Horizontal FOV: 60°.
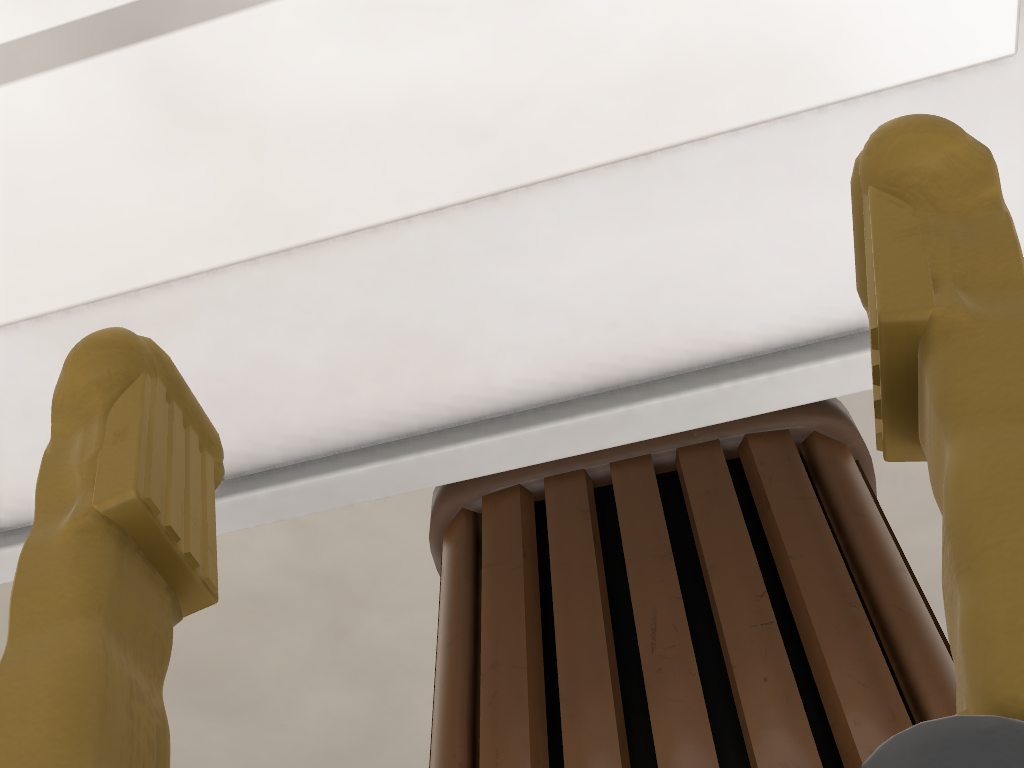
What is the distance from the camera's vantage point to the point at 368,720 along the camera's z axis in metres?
1.794

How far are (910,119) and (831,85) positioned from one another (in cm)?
15.3

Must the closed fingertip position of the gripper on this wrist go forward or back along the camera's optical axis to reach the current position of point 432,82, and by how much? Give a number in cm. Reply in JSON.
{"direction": "forward", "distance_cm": 11.3}

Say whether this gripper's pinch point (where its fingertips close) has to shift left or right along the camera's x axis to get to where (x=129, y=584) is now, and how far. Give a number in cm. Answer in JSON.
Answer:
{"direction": "left", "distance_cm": 4.3}

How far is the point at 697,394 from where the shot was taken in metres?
0.305

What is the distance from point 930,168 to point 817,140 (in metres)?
0.167

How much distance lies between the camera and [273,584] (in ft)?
5.060

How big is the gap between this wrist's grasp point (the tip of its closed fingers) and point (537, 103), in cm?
13.5

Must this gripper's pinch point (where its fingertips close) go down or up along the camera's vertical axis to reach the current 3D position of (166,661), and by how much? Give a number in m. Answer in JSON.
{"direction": "down", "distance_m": 0.045}

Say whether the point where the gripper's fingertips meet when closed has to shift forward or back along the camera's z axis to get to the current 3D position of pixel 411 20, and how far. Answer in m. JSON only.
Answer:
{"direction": "forward", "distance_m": 0.103}

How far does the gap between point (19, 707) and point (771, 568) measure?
39.9 cm

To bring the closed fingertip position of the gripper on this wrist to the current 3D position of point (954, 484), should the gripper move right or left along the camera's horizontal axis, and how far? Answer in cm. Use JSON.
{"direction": "right", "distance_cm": 3.9}

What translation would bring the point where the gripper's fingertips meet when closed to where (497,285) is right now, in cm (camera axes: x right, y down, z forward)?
(-0.4, -2.0, 15.6)

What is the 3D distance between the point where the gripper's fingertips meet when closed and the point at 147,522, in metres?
0.058

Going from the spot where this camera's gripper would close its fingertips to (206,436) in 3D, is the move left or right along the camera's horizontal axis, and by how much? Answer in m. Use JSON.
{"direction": "left", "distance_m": 0.047}

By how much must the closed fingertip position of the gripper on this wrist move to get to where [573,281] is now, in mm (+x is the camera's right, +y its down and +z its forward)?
(21, -22, 155)

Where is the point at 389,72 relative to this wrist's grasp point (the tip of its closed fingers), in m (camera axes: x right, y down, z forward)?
(-0.033, -0.074, 0.111)

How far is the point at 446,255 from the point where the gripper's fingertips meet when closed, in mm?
153

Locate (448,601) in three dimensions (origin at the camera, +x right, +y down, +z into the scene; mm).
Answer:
(-34, 115, 472)

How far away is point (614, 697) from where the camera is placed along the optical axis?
38.2 centimetres
